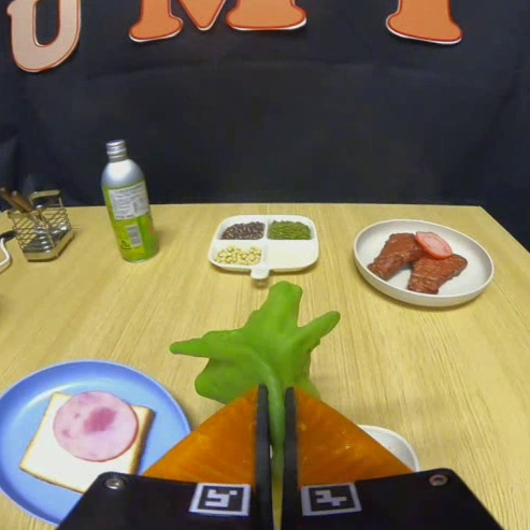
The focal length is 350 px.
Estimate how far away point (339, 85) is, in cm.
60.2
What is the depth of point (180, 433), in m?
0.233
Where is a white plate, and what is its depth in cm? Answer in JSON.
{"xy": [469, 274], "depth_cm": 43.8}
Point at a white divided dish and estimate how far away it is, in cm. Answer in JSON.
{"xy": [266, 242], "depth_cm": 52.2}
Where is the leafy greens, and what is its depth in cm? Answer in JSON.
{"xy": [260, 349], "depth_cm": 16.0}
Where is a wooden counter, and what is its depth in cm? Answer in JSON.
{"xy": [527, 373], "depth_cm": 28.0}
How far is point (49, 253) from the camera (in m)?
0.498
